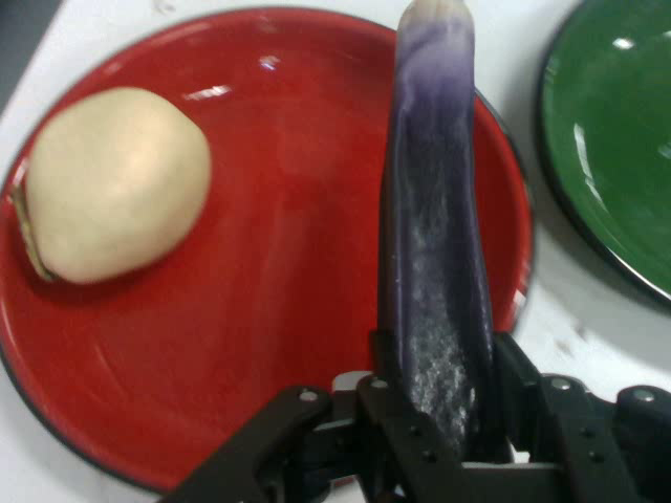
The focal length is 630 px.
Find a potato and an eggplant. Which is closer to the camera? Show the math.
Potato: pixel (113, 197), depth ≈ 26.0 cm
Eggplant: pixel (433, 241), depth ≈ 18.7 cm
Comparison: 18.7 < 26.0
Closer to the camera: eggplant
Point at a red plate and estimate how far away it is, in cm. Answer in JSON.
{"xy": [262, 314], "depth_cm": 29.9}
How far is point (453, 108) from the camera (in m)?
0.20
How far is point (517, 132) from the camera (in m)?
0.33
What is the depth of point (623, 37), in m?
0.34
